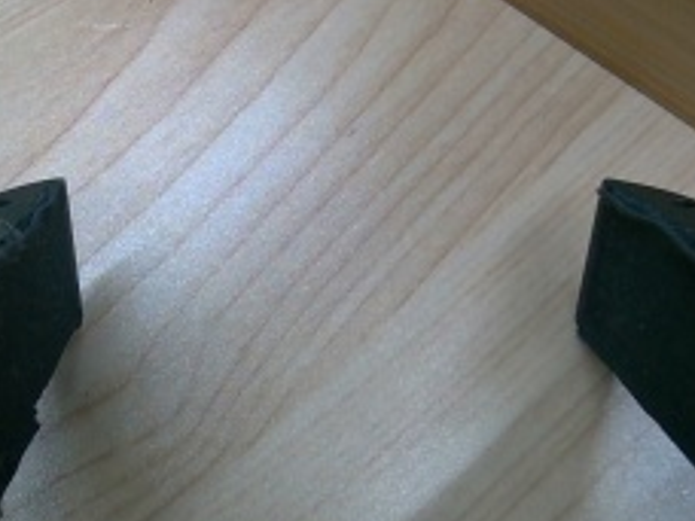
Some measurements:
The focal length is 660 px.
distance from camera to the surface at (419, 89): 118 millimeters
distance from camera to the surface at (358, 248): 105 millimeters
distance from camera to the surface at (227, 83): 115 millimeters
